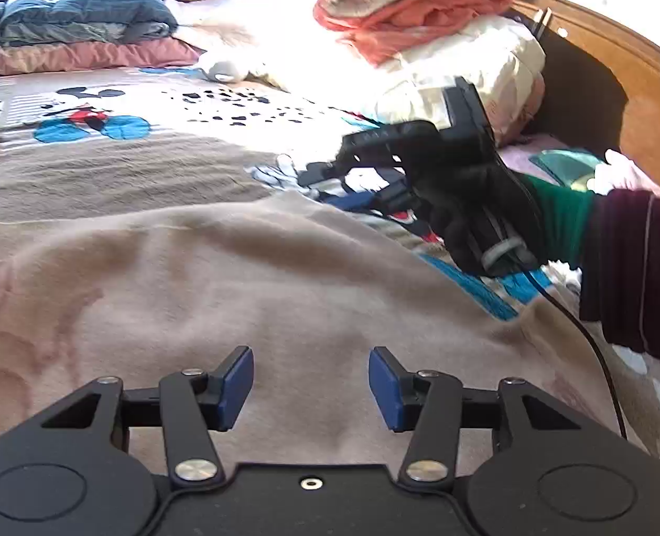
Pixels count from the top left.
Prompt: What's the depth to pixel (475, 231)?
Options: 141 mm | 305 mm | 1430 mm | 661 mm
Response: 305 mm

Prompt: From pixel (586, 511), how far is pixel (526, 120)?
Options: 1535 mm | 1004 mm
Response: 1004 mm

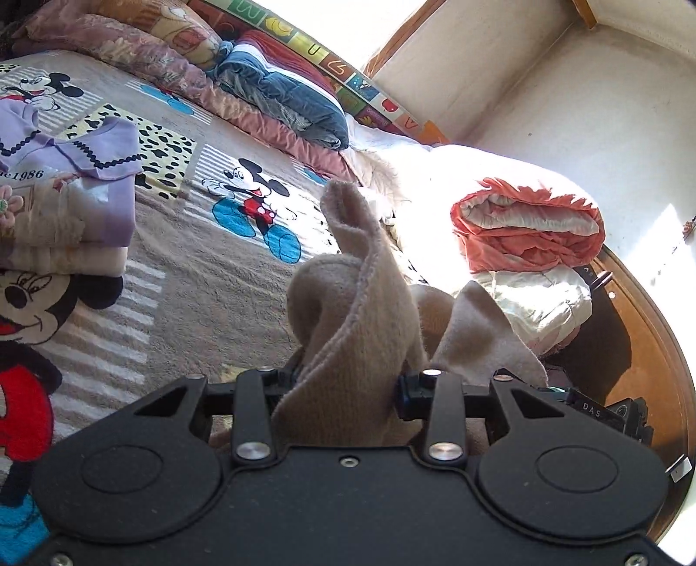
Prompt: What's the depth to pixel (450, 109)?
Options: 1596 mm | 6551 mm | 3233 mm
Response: 1596 mm

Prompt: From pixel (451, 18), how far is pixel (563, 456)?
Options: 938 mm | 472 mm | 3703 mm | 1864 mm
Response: 1864 mm

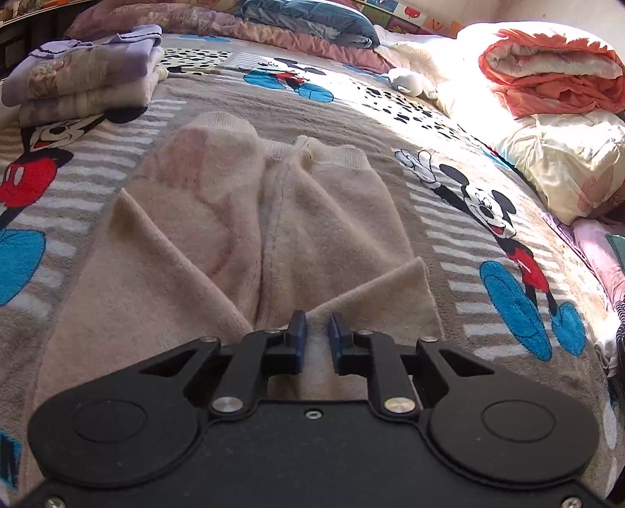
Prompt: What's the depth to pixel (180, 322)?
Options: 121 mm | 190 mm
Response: 121 mm

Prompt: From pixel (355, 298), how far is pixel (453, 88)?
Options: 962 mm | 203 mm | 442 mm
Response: 962 mm

